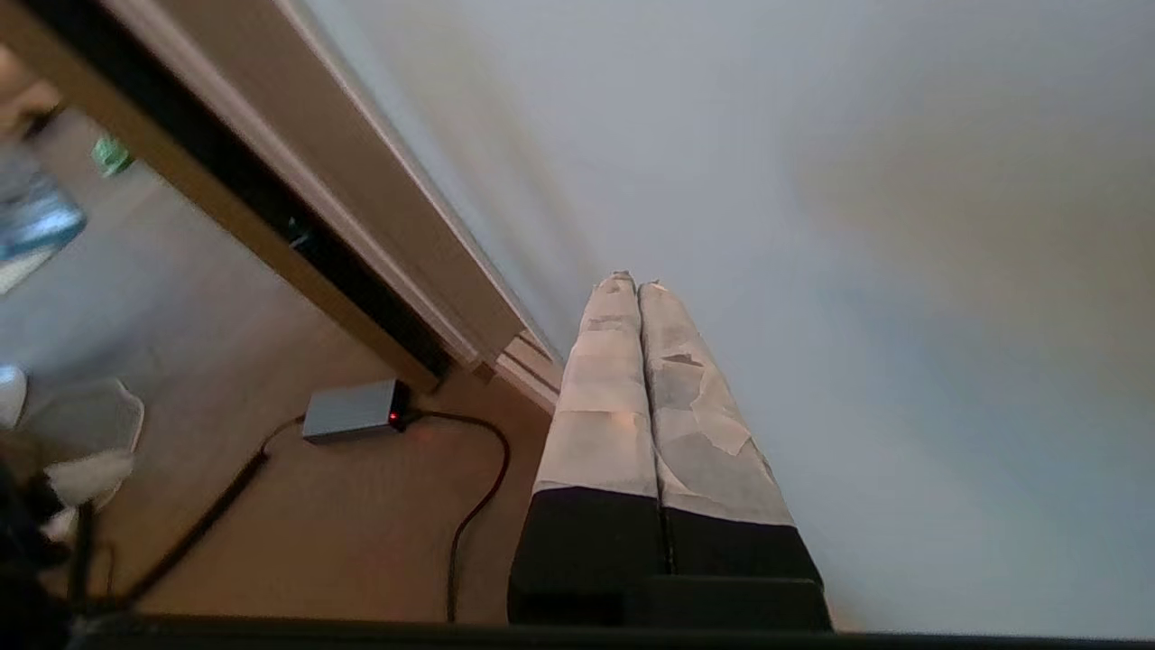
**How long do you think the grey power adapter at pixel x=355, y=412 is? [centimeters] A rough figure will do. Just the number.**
22

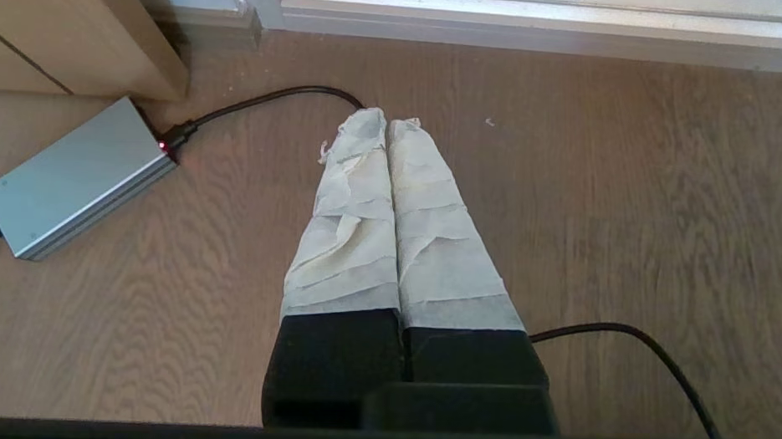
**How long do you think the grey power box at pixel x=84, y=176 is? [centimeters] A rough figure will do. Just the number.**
21

